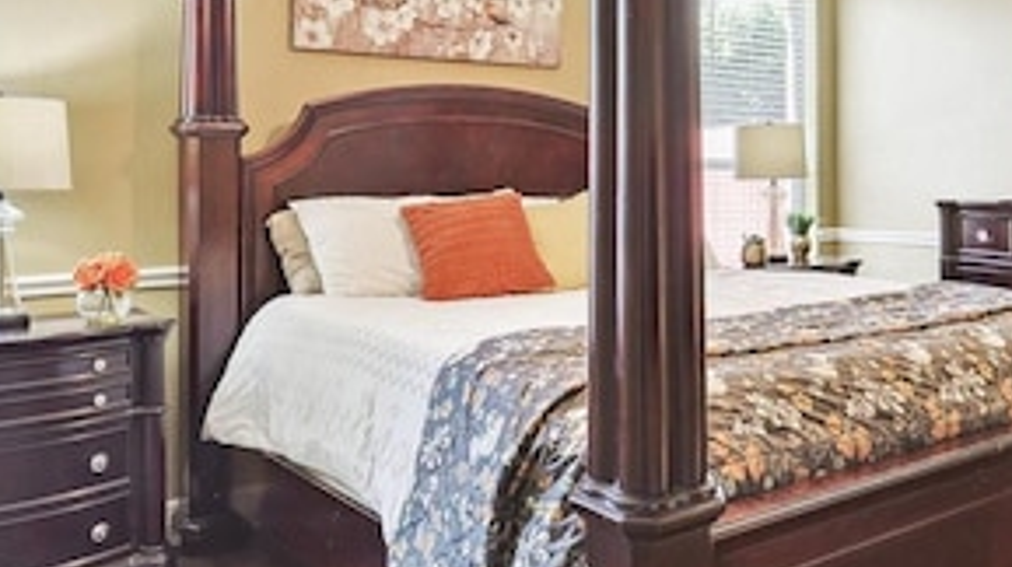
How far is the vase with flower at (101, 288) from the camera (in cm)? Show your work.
Opposite edges: (106, 252), (106, 323)
Physical span ≈ 20.5 cm
Apparent span = 323 − 252 = 71 px
Focal length ≈ 1050 px
Depth = focal length × physical span / apparent span = 1050 × 20.5 / 71 = 303.2 cm
